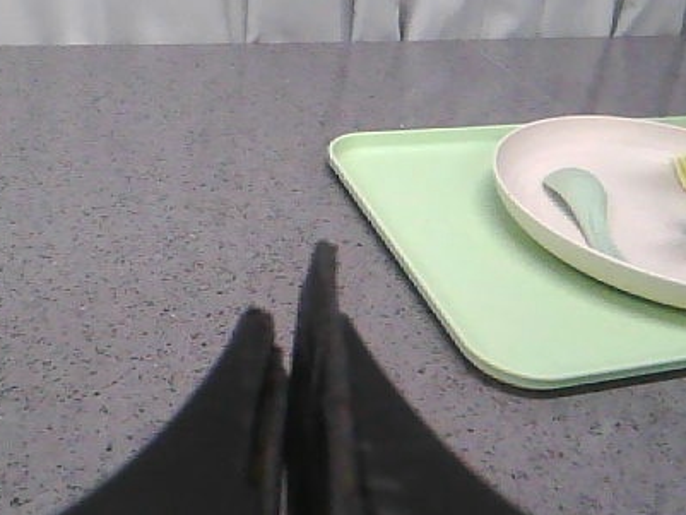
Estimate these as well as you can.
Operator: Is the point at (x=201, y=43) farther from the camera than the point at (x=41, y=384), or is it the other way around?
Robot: The point at (x=201, y=43) lies farther out.
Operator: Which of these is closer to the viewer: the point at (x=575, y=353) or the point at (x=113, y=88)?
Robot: The point at (x=575, y=353), it seems.
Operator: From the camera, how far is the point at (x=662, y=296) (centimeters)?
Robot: It's 45.7 centimeters away.
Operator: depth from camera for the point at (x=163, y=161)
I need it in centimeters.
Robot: It's roughly 56.5 centimeters from the lens.
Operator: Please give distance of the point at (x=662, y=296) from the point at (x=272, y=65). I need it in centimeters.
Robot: Approximately 41.9 centimeters.
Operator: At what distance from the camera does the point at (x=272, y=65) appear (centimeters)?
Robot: 74.7 centimeters from the camera.
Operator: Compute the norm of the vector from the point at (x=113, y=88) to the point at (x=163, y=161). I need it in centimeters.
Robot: The distance is about 13.8 centimeters.
